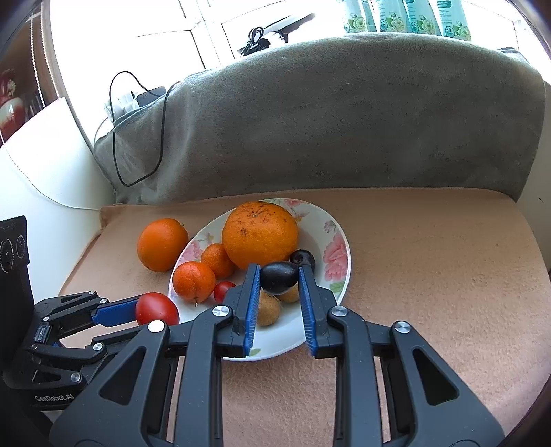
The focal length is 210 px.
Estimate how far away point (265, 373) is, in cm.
13.4
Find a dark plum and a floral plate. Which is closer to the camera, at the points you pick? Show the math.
Dark plum: at (304, 259), depth: about 17.8 cm
Floral plate: at (340, 275), depth: about 15.4 cm
Comparison: 15.4 < 17.8
Closer: floral plate
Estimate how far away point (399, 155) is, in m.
0.195
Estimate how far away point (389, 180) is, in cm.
22.2
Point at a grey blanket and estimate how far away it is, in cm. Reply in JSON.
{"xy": [344, 120], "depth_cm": 18.7}
